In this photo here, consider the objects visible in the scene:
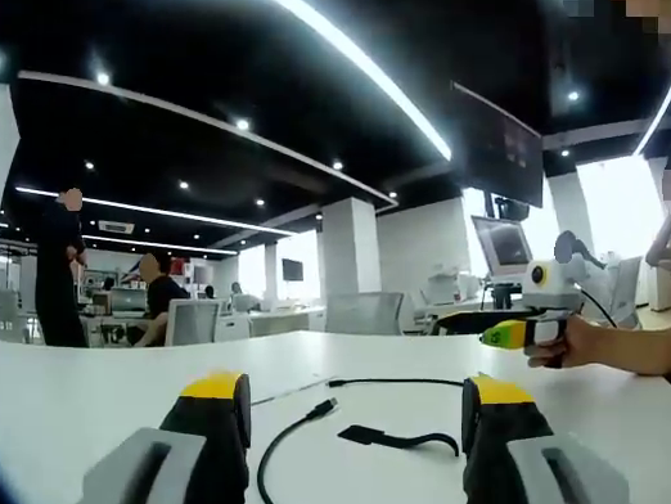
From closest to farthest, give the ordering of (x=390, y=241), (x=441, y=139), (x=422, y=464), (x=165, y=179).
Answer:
1. (x=422, y=464)
2. (x=441, y=139)
3. (x=165, y=179)
4. (x=390, y=241)

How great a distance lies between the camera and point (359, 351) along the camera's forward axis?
72.1 cm

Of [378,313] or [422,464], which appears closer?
[422,464]

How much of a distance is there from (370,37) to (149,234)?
6230mm

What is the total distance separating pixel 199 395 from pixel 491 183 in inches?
37.80

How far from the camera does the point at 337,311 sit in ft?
6.409

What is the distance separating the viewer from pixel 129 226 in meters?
4.573

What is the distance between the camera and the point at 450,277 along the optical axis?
2.150 meters

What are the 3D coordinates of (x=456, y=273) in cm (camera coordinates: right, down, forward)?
(103.3, 18.3, 215.2)

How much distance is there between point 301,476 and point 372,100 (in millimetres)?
3005

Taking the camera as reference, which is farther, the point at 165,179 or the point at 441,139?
the point at 165,179

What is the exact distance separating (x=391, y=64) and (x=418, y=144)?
151.2 cm

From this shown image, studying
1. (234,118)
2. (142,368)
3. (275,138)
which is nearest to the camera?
(142,368)

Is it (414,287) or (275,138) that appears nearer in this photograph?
(275,138)

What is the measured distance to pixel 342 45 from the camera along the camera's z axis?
142.5 cm

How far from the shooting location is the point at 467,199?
4.454m

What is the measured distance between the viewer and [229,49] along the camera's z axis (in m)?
1.691

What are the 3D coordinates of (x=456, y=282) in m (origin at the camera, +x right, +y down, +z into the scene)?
(1.016, 0.256, 2.112)

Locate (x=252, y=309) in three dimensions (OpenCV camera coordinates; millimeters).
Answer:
(-1056, 723, 3291)

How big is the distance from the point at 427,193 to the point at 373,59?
3420 mm

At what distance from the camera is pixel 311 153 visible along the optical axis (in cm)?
344.5

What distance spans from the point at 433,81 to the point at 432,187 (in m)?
2.493

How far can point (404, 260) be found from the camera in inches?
197.28
